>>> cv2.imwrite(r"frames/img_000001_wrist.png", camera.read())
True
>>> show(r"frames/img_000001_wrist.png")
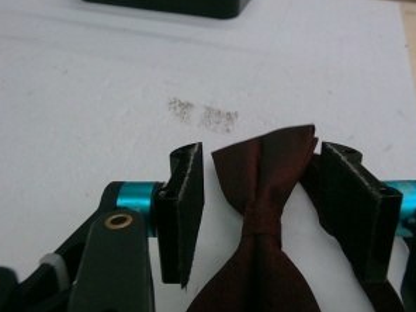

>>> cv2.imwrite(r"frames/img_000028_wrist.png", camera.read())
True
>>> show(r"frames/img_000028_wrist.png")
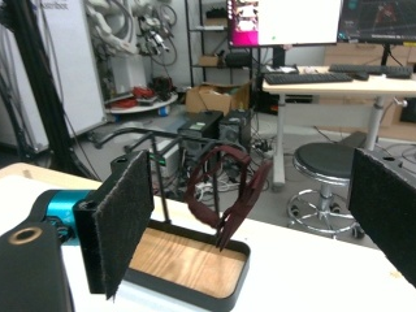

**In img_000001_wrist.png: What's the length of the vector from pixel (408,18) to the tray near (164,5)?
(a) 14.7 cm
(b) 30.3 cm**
b

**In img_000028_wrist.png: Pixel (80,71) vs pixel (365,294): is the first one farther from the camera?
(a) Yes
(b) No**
a

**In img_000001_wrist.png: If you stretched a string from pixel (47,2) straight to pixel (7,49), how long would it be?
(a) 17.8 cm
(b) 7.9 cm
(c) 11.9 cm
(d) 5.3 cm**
c

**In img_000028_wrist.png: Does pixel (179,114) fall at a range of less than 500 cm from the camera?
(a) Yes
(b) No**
a

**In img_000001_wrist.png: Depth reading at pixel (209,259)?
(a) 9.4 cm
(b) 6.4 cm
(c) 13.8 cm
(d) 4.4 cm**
c

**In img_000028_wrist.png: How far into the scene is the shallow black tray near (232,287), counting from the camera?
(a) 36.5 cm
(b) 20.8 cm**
a

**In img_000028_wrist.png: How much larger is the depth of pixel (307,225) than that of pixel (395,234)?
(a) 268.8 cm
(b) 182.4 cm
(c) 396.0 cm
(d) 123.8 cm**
d

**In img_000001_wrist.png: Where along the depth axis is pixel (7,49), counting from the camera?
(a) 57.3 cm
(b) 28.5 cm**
b

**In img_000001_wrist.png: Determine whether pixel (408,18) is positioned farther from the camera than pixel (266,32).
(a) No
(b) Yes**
b

